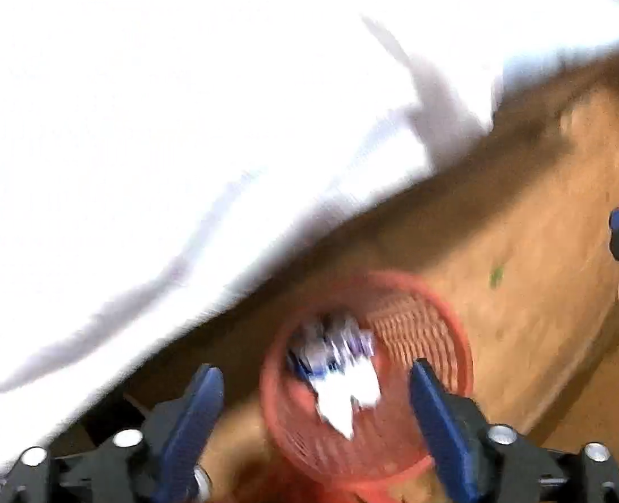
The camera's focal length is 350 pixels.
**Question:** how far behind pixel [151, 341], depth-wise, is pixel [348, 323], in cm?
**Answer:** In this image, pixel [348, 323] is behind pixel [151, 341] by roughly 44.8 cm.

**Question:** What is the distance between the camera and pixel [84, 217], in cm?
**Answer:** Along the camera's viewing axis, pixel [84, 217] is 10.9 cm out.

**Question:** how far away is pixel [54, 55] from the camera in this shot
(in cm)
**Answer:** The estimated depth of pixel [54, 55] from the camera is 14.3 cm.

